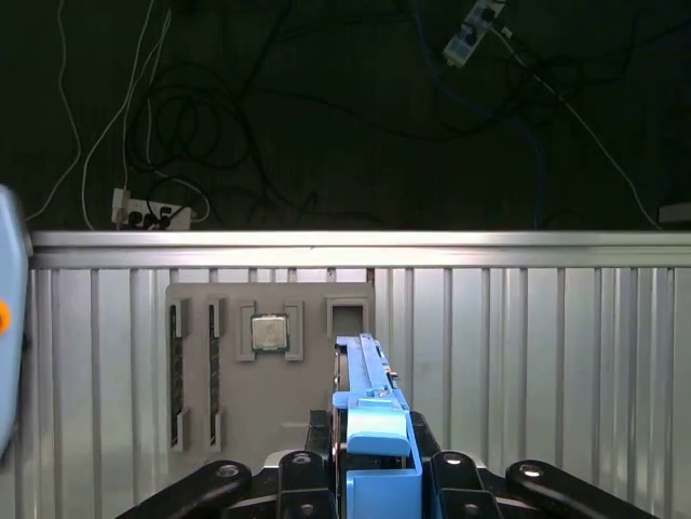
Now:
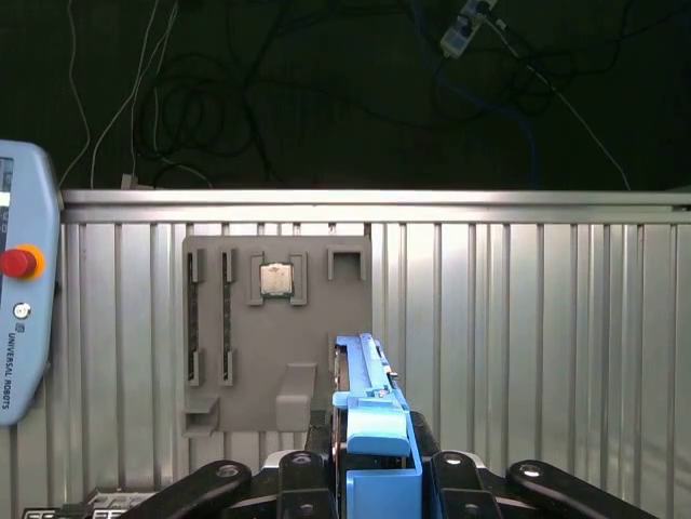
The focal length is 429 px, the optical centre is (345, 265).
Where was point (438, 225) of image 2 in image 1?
[449, 270]
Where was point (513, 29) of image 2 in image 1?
[519, 37]
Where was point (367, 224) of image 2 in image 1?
[370, 269]
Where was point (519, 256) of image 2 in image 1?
[538, 303]
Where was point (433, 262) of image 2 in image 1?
[443, 310]
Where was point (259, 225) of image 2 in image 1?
[251, 270]
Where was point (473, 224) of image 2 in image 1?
[487, 268]
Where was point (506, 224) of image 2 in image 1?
[524, 268]
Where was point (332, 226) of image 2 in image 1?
[331, 271]
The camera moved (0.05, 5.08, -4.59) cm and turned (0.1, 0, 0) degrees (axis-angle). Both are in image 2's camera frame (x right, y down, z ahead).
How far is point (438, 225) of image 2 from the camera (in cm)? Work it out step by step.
In image 1: (449, 270)
Lens distortion: small
Without the rotation = (449, 270) rotated by (-0.1, 0, 0) degrees = (449, 271)
Disparity in y = 271 - 225 = 46 px
Pixels from centre = 271 - 265 = 6 px
Depth = (focal length * move down - pixels from centre * move ahead) / disparity = (429 * 5.08 - 6 * (-4.59)) / 46 = (2179.32 - (-27.54)) / 46 = 2206.86 / 46 = 48.0 cm
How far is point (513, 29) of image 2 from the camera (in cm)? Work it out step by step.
In image 1: (519, 37)
Lens distortion: small
Without the rotation = (519, 37) rotated by (-0.1, 0, 0) degrees = (519, 38)
Disparity in y = 38 - 29 = 9 px, too small to triangulate
Estimated depth: about 131.6 cm
